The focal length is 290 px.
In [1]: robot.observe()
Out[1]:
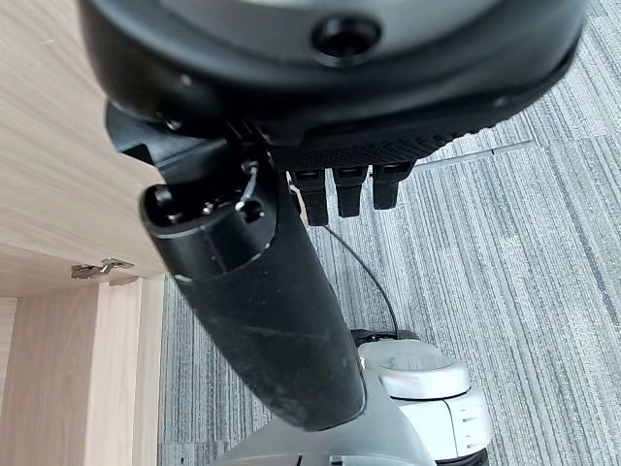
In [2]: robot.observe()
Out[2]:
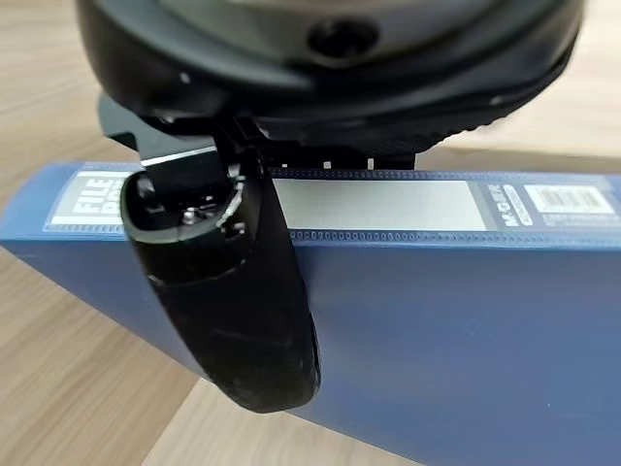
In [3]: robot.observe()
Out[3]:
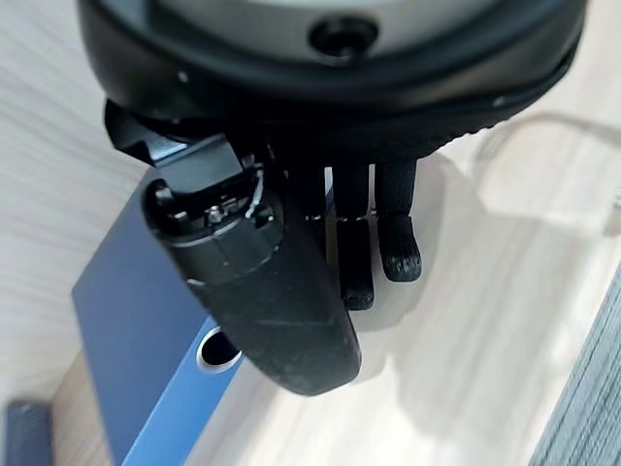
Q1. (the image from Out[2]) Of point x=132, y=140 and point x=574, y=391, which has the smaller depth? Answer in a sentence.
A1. Point x=132, y=140 is nearer the lens.

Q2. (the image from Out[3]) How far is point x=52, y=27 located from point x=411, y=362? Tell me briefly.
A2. Roughly 34.3 cm.

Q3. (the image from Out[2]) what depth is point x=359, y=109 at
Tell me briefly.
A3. Looks like 5.3 cm.

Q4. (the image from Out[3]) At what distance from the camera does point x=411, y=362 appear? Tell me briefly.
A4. Maybe 11.8 cm.

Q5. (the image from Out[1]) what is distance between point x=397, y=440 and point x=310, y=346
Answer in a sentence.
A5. It's about 8.9 cm.

